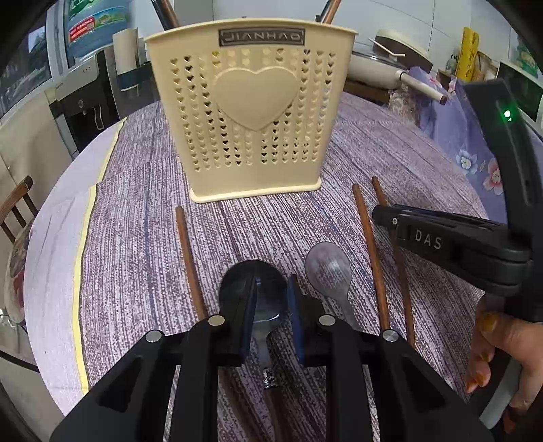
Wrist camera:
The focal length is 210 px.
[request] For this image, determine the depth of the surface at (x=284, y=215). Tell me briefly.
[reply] The depth is 7.2 inches.
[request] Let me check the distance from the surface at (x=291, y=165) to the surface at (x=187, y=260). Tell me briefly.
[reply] It's about 4.7 inches.
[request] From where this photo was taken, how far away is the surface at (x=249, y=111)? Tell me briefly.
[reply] Roughly 5.1 inches from the viewpoint.
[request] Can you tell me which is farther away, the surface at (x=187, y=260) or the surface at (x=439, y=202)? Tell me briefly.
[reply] I'd go with the surface at (x=439, y=202).
